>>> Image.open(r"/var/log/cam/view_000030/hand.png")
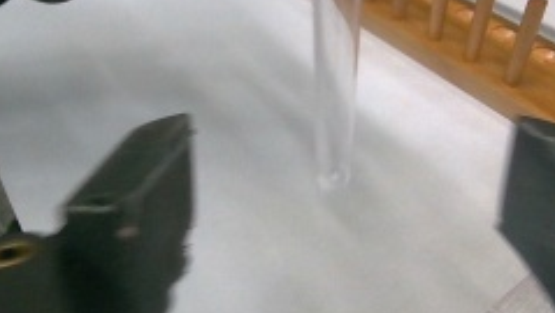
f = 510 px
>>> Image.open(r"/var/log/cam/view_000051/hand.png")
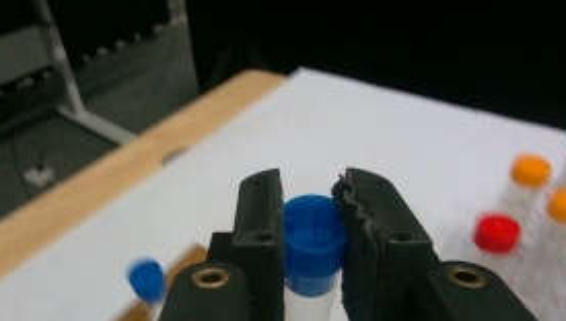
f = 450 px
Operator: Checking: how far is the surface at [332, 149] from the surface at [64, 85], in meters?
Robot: 1.529
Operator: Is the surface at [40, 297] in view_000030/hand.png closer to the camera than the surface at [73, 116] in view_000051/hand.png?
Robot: Yes
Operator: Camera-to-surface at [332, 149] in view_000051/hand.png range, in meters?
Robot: 0.505
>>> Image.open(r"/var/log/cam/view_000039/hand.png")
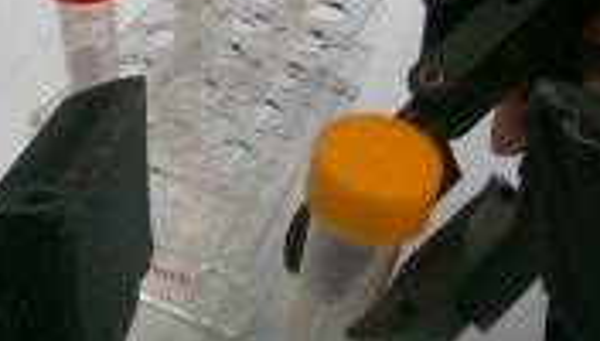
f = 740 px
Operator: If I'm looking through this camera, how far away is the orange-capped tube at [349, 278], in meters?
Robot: 0.133
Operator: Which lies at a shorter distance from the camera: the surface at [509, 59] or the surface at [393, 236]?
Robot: surface at [393, 236]
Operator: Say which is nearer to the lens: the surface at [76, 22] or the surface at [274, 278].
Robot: surface at [76, 22]
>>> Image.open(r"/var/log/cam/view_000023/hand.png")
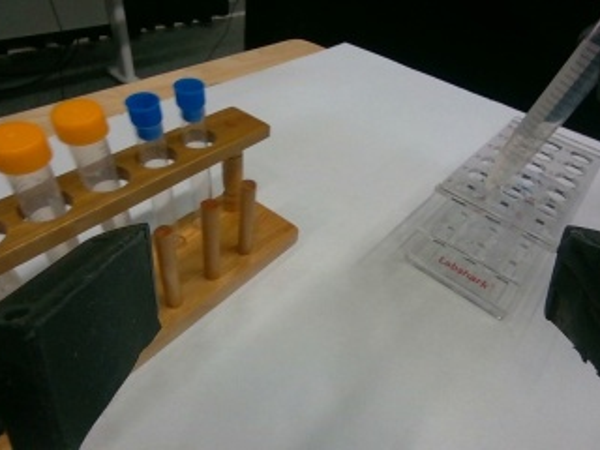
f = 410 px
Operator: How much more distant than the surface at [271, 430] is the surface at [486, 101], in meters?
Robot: 0.341
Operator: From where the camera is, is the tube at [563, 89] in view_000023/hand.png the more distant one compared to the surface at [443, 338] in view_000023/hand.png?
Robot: No
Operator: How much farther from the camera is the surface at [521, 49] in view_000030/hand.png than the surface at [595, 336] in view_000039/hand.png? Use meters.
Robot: 0.186
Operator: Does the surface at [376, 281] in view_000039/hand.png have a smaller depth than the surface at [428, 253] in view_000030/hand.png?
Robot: Yes
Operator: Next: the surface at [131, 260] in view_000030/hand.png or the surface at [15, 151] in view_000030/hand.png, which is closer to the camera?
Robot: surface at [131, 260] in view_000030/hand.png
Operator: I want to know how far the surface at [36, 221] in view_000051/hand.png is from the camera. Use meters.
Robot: 0.445
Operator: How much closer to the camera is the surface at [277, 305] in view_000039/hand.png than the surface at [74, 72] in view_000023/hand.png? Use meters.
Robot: 1.504
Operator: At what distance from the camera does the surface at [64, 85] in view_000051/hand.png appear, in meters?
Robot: 1.714
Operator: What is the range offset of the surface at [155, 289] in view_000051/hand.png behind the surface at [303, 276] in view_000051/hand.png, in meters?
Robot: 0.112
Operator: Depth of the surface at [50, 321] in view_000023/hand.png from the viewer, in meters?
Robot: 0.060
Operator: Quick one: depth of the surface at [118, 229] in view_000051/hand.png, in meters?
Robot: 0.405
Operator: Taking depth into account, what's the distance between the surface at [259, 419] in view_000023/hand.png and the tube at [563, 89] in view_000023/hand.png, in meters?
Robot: 0.221
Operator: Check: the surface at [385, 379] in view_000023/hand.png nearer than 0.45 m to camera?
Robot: Yes
